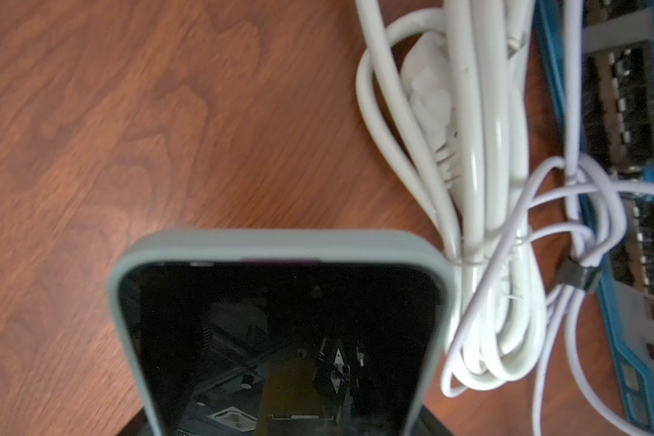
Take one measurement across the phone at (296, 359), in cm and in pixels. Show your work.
Real size ≈ 7.4 cm
Edges: (128, 359), (438, 359)
Apparent size = 438 − 128 = 310 px
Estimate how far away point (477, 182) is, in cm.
10.7
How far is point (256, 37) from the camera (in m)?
0.12
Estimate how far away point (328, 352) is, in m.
0.07
